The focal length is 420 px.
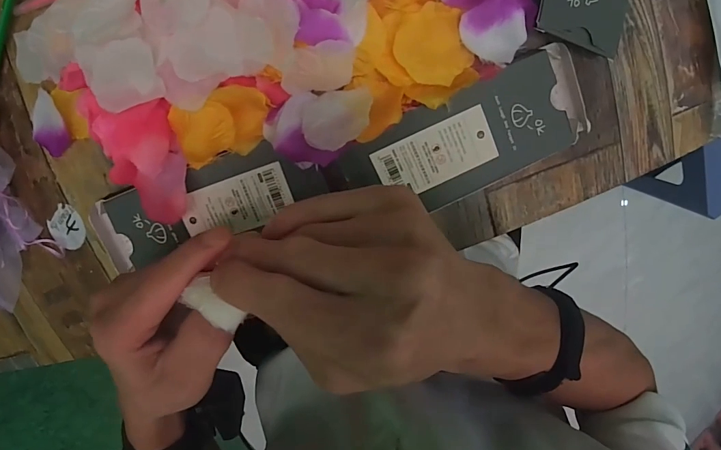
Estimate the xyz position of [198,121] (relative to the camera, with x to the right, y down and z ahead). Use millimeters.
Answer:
(-93, -58, 224)

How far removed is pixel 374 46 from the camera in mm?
216

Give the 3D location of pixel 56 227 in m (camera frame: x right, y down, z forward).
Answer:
(-0.238, 0.007, 0.268)

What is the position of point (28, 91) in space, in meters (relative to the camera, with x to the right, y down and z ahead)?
(-0.241, -0.092, 0.222)

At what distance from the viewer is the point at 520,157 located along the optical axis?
0.251 metres

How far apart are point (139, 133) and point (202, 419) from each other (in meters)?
0.194

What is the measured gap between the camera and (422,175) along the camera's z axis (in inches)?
9.90

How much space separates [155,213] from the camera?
23.6 cm

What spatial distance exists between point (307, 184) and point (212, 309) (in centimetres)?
11.0

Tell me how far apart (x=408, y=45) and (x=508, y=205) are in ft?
0.434

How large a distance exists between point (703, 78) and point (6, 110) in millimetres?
563

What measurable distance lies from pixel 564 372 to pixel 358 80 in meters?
0.206

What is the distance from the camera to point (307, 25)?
19.7 cm

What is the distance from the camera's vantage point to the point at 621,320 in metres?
1.327

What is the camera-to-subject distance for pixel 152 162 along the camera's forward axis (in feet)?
0.726

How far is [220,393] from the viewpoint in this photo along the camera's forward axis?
0.265m

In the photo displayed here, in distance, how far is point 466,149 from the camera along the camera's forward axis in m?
0.246

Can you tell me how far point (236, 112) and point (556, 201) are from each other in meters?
0.227
